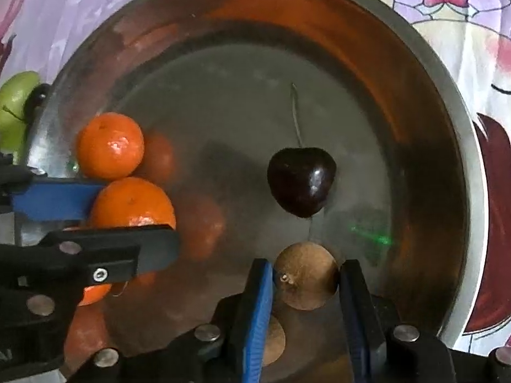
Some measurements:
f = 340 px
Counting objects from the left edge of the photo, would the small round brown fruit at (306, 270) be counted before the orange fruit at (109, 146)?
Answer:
no
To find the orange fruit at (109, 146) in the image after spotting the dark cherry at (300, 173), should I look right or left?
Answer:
left
